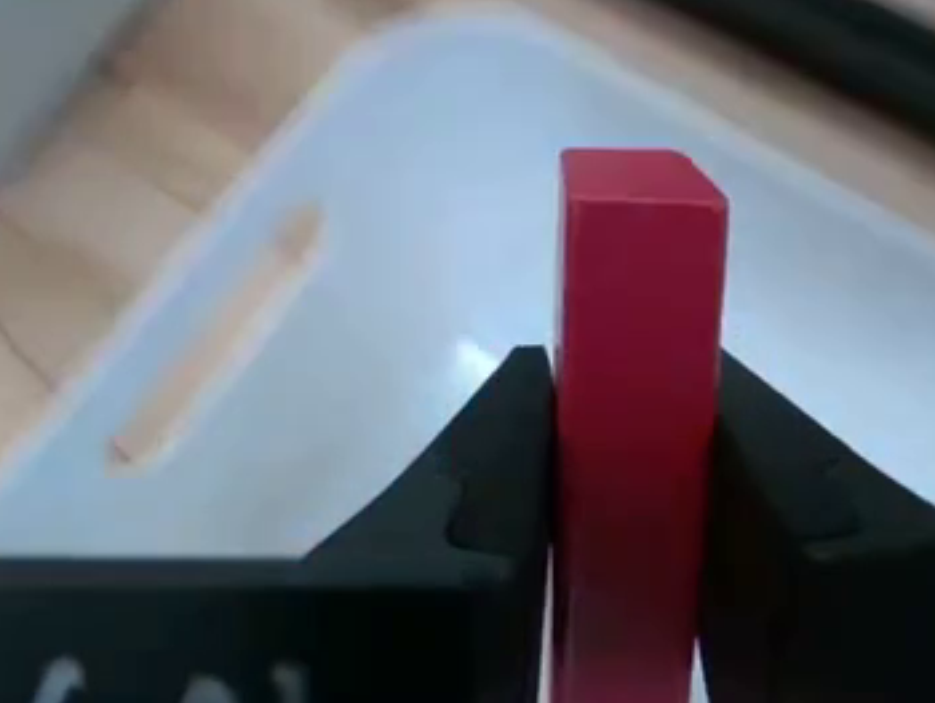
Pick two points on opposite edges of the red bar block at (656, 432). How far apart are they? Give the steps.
Real size ~ 1.5 cm
Endpoints: (556, 428), (713, 435)
Size in the image = sqrt((713 - 556)**2 + (435 - 428)**2) = 157 px
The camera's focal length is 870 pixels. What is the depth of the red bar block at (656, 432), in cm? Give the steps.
Distance from the camera = focal length * real size / size in the image = 870 * 1.5 / 157 = 8.3 cm
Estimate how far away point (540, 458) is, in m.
0.08
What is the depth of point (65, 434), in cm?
12.3
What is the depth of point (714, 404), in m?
0.08
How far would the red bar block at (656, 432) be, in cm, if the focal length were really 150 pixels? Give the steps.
Distance from the camera = focal length * real size / size in the image = 150 * 1.5 / 157 = 1.4 cm
